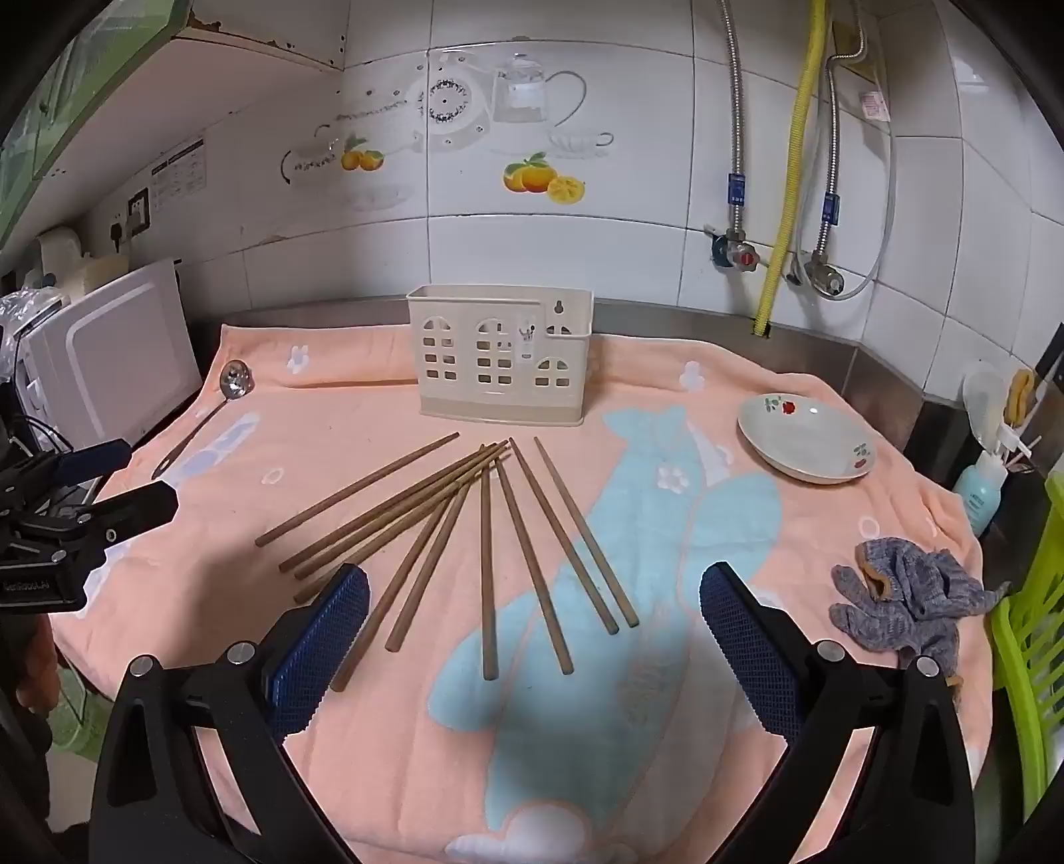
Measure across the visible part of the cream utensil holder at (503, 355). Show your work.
Actual span ≈ 18.7 cm
Edges: (414, 351), (586, 358)
Span in the image = √((586 − 414)² + (358 − 351)²) = 172 px
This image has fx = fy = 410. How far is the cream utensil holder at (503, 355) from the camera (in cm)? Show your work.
Depth = focal length × actual span / span in the image = 410 × 18.7 / 172 = 44.6 cm
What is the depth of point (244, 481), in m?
0.357
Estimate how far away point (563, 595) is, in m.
0.273
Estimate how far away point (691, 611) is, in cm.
25.7
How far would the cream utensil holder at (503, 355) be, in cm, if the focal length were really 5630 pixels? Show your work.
Depth = focal length × actual span / span in the image = 5630 × 18.7 / 172 = 612.1 cm
